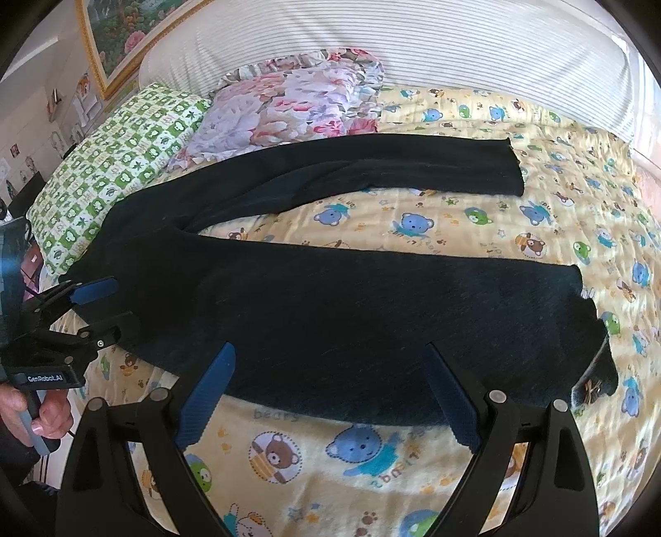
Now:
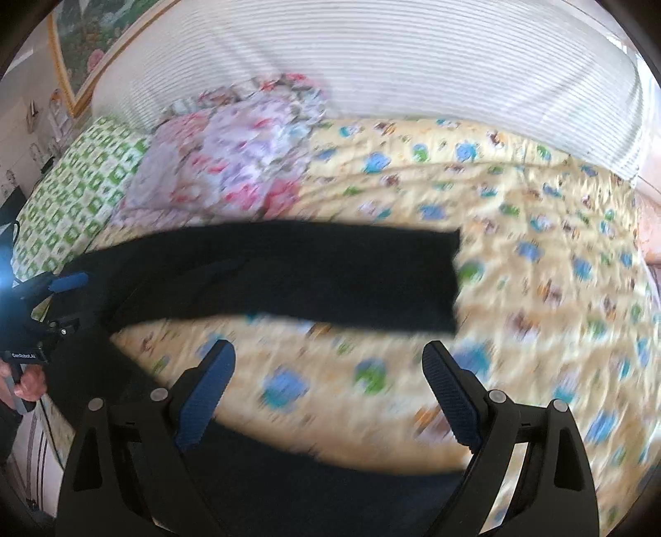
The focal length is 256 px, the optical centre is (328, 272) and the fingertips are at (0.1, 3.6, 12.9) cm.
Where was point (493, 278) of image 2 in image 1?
[534, 174]
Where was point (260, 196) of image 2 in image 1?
[343, 131]
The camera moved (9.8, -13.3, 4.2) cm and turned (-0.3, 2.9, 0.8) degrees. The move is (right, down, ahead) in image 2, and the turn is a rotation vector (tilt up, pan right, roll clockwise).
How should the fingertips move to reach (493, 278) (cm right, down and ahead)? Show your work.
In image 1: (534, 174)
Lens distortion: too large to triangulate
Estimated depth ~ 19.5 cm
Right of the camera ~ 14.9 cm
Down from the camera ~ 0.5 cm
From the fingertips = (right, down, depth) - fingertips = (14.9, 0.5, 19.5) - (0.1, 3.6, 12.9) = (14.8, -3.1, 6.6) cm
Between the fingers? no
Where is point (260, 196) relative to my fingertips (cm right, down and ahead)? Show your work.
In image 1: (343, 131)
Lens distortion: too large to triangulate
Estimated depth ~ 33.4 cm
Right of the camera ~ -9.3 cm
Down from the camera ~ -10.6 cm
From the fingertips = (right, down, depth) - fingertips = (-9.3, -10.6, 33.4) - (0.1, 3.6, 12.9) = (-9.4, -14.2, 20.5) cm
Between the fingers? no
